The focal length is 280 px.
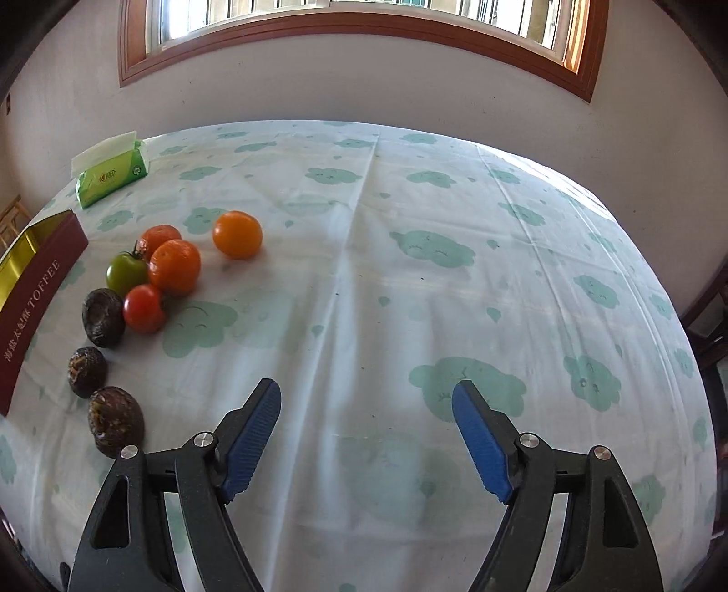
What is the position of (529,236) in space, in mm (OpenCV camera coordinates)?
(177, -79, 258)

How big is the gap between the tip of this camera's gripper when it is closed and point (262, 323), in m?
0.076

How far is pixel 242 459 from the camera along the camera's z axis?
7.1cm

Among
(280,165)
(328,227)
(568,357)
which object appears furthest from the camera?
(280,165)

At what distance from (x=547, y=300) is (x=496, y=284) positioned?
50mm

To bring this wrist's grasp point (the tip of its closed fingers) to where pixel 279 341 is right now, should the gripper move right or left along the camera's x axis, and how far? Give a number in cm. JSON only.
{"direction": "left", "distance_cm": 5.1}

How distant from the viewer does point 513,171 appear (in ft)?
1.287

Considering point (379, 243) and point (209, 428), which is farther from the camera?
point (379, 243)

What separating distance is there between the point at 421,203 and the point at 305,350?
0.646 feet

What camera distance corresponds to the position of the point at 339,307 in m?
0.174

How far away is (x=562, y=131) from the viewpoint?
52.8 cm

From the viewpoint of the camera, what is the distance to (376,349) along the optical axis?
0.515ft

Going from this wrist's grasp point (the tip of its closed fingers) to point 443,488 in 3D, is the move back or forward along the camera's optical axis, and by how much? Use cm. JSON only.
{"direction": "back", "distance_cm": 1.9}

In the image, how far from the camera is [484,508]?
0.338 ft

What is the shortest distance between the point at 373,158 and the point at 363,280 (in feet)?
0.774

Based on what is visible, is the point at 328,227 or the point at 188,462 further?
the point at 328,227

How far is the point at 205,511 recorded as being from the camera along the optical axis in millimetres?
43

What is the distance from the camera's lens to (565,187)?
0.406 metres

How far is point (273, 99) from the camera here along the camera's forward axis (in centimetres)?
59.4

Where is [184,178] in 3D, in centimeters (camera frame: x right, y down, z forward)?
(-24.3, -17.5, 28.9)

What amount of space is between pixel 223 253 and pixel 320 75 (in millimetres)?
667

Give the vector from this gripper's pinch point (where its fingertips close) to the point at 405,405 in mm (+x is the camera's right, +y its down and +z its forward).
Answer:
(19, 13, 8)

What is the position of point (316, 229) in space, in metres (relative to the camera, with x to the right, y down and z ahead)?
(-0.040, -0.066, 0.224)

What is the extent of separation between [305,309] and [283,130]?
0.421m

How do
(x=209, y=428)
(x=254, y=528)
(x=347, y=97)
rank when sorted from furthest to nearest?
(x=347, y=97) > (x=209, y=428) > (x=254, y=528)

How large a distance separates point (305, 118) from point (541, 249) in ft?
2.305

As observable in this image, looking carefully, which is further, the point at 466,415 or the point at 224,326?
the point at 224,326
